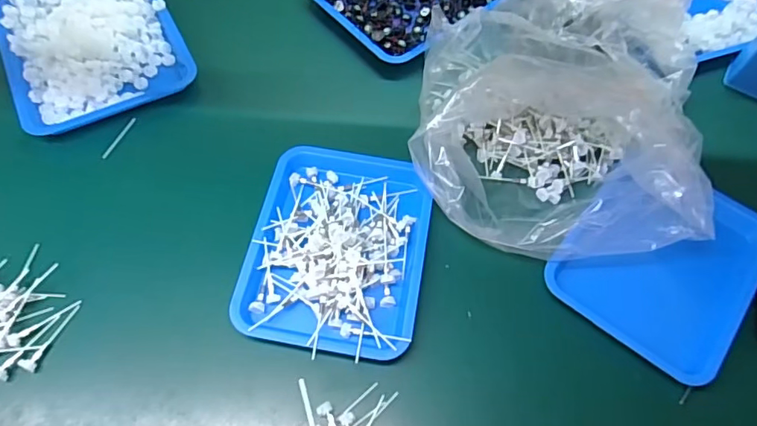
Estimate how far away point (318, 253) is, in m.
0.664
